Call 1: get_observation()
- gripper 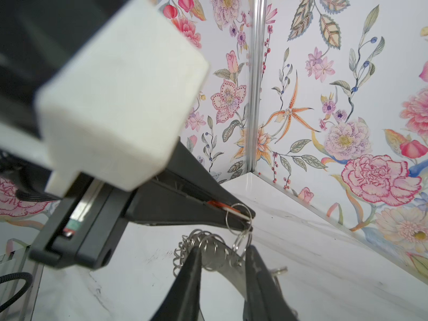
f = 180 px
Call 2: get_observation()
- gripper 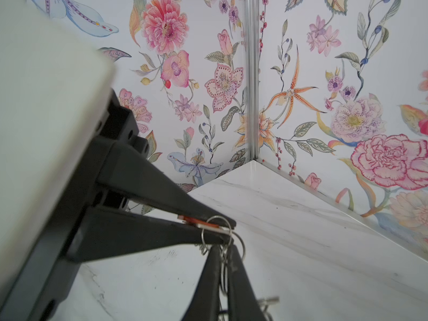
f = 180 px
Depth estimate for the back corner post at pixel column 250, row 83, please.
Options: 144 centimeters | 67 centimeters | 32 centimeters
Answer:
67 centimeters
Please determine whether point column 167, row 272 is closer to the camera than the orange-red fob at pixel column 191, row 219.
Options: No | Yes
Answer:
No
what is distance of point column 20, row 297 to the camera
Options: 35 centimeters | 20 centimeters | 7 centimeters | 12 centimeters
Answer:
7 centimeters
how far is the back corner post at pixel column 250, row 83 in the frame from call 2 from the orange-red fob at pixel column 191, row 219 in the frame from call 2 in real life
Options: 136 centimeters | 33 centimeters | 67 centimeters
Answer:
67 centimeters
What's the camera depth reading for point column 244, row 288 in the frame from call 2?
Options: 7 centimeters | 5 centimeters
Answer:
7 centimeters
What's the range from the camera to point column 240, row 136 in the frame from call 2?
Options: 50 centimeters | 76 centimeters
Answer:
76 centimeters
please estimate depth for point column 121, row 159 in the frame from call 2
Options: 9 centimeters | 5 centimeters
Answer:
9 centimeters
